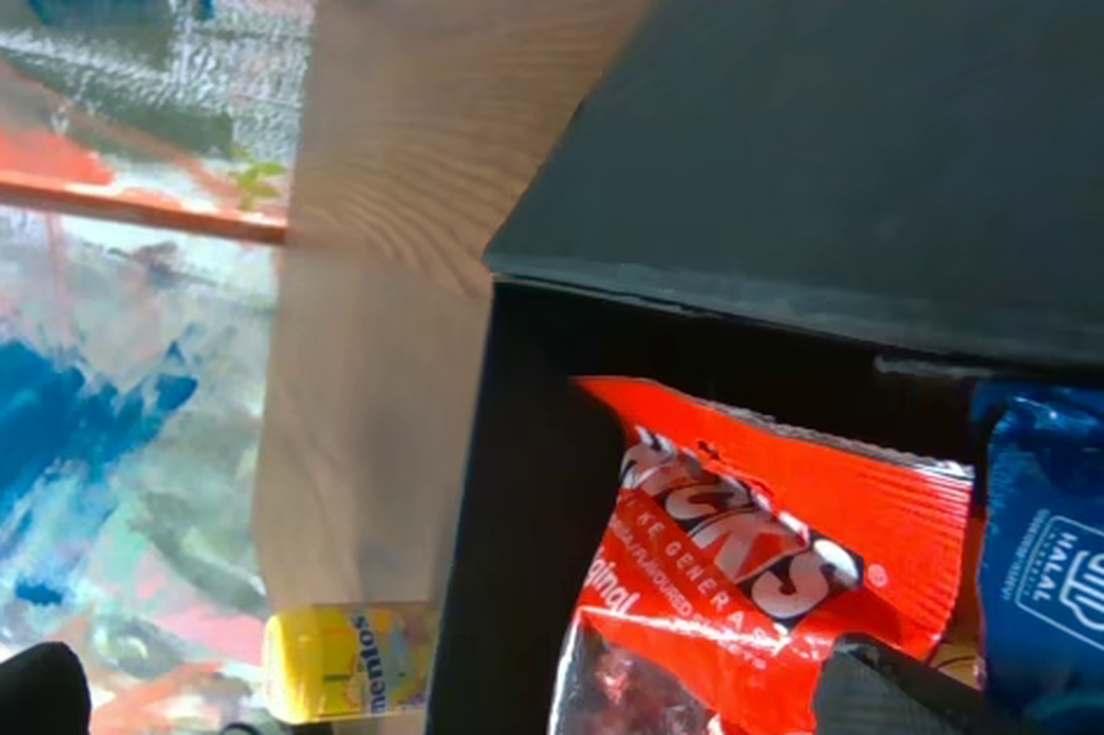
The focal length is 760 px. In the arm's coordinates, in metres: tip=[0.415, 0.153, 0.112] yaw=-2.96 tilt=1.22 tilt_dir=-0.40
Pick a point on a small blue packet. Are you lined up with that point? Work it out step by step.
Small blue packet: at (1088, 572)
Where the gripper would land if lowered straight down: (867, 649)
Offset right in the picture ≈ 0.037 m
Offset up in the picture ≈ 0.015 m
Picture right, in the arm's axes = (cos(yaw), sin(yaw)) = (cos(-2.96), sin(-2.96)) = (-0.984, -0.181)
Picture up, in the arm's axes = (-sin(yaw), cos(yaw)) = (0.181, -0.984)
Move = offset right × picture right + offset up × picture up = 0.037 × (-0.984, -0.181) + 0.015 × (0.181, -0.984) = (-0.034, -0.021) m
Goal = tip + move = (0.415, 0.153) + (-0.034, -0.021) = (0.381, 0.132) m
Distance to move = √((-0.034)² + (-0.021)²) = 0.040 m
Lined up (within 0.02 m)? 0.040 ≥ 0.02, so no
